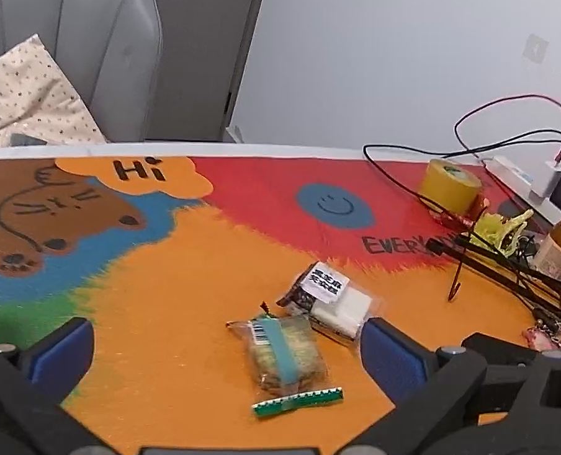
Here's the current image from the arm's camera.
<question>distance camera point (x=347, y=418)
Round it.</question>
<answer>12 in</answer>
<question>Can you see whether point (x=382, y=300) or point (x=100, y=7) is farther from the camera?</question>
<answer>Point (x=100, y=7)</answer>
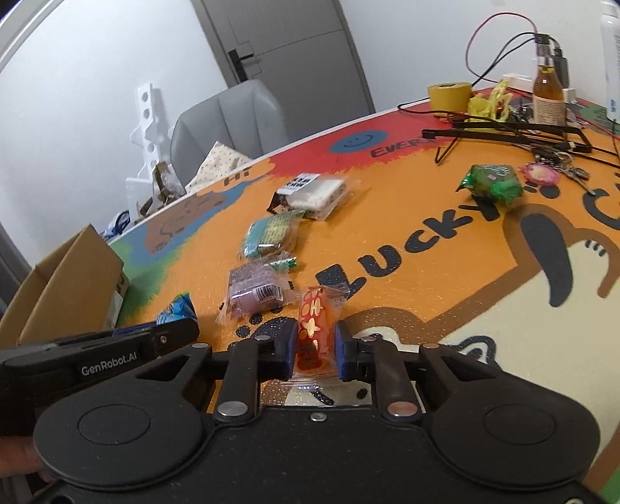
<question>distance camera point (x=261, y=243)
Round it.</question>
<answer>10 in</answer>
<question>Can you see whether point (x=210, y=191) or point (x=321, y=32) is farther from the camera?</question>
<answer>Point (x=321, y=32)</answer>
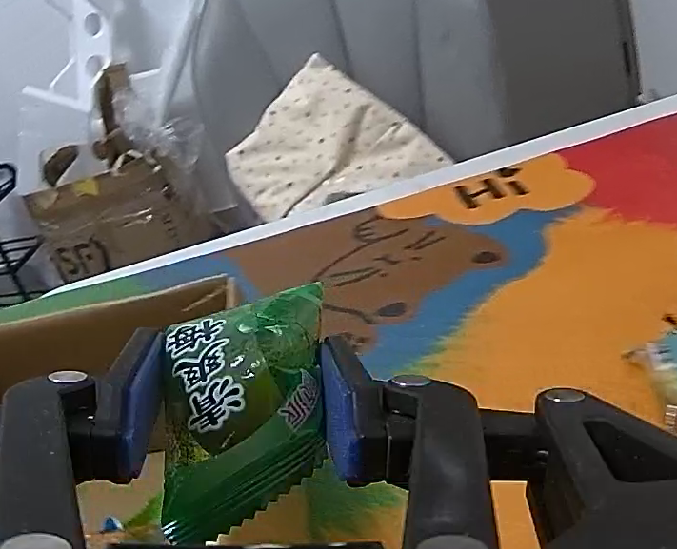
<question>distance camera point (x=243, y=120)
Round it.</question>
<answer>42 in</answer>
<question>Can you see whether point (x=607, y=15) or point (x=515, y=532) is farther from the camera?</question>
<answer>Point (x=607, y=15)</answer>
